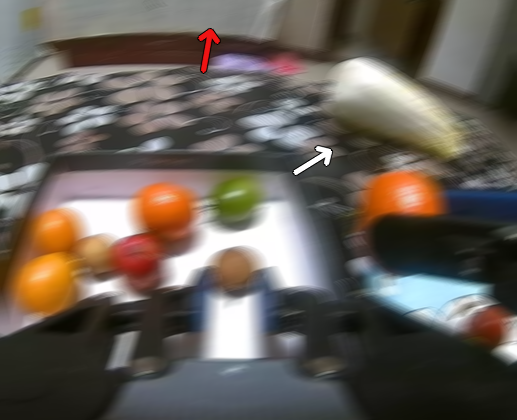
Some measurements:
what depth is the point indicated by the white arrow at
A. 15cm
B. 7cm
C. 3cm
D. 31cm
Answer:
D
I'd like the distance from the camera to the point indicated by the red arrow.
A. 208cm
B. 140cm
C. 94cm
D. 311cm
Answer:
B
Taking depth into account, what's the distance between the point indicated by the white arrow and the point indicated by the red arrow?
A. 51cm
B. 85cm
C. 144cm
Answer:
C
